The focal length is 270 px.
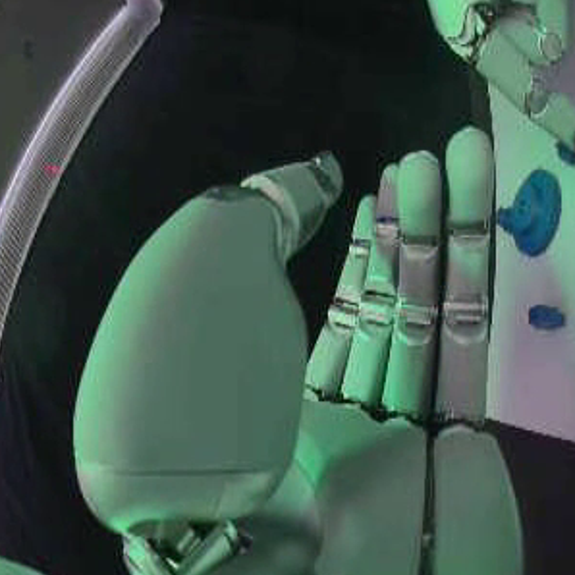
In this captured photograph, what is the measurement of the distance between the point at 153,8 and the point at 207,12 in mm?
379

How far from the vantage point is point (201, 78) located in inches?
36.80

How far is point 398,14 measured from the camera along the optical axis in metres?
0.93

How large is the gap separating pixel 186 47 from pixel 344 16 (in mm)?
784

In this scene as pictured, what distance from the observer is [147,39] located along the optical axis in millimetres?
1051

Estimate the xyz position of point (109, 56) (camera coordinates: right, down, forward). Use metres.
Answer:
(-0.900, -0.884, 0.909)

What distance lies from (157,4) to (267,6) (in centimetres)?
71.2

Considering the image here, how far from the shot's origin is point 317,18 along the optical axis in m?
0.96

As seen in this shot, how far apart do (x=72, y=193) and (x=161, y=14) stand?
1.08 meters

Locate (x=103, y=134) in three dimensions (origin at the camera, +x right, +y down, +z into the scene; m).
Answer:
(-0.786, -0.495, 0.866)

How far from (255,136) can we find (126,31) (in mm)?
1009

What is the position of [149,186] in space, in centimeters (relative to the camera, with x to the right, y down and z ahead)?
(-47.9, -27.0, 80.6)

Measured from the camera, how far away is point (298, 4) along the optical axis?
1.00 metres

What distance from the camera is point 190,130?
864 millimetres

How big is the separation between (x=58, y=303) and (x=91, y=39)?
3.291 feet

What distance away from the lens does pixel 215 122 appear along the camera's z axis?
86.7 cm

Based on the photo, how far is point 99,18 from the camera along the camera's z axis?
0.81 meters

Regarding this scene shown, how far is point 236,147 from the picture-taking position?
32.79 inches
